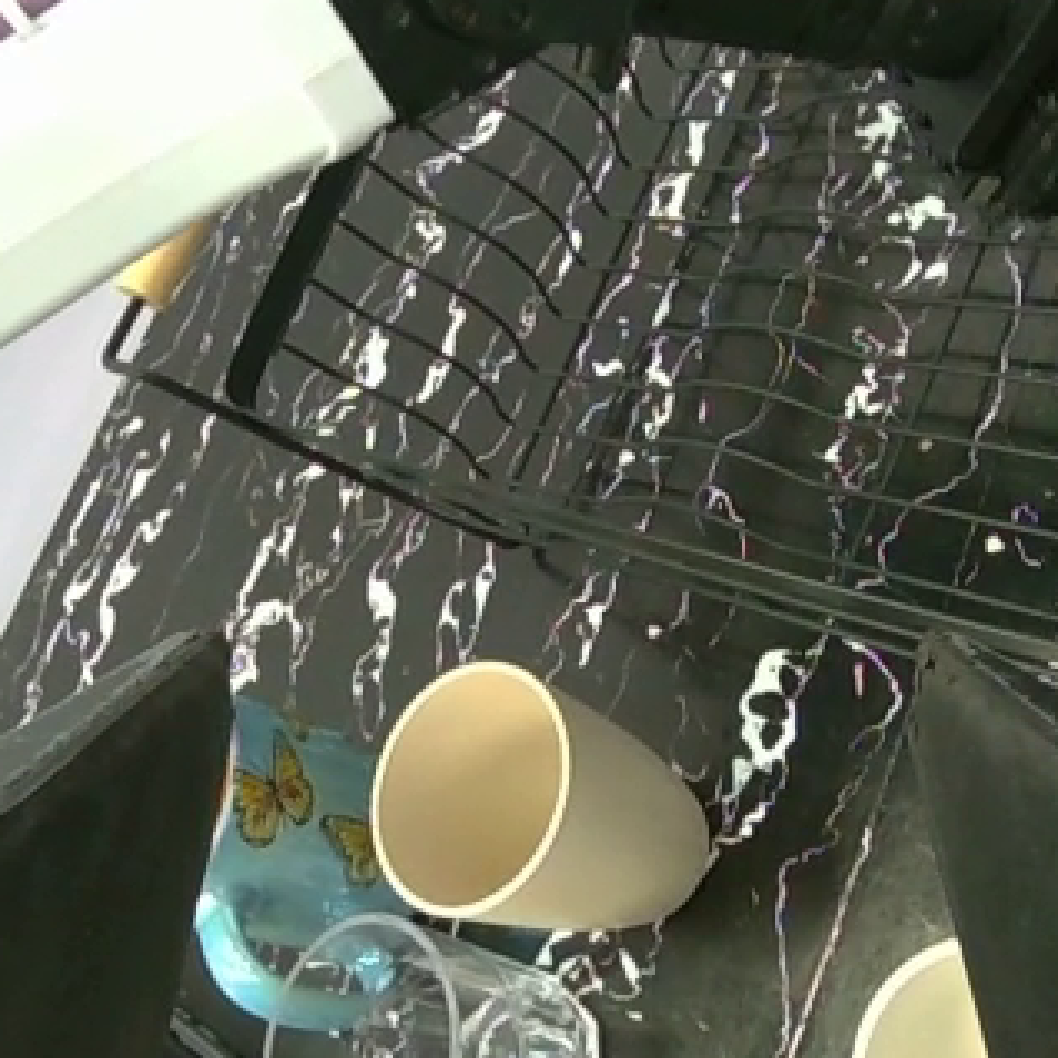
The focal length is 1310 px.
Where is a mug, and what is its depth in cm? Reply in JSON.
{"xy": [291, 863], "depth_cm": 46.8}
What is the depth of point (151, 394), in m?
0.82
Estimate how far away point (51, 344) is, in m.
0.84
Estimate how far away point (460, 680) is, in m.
0.42
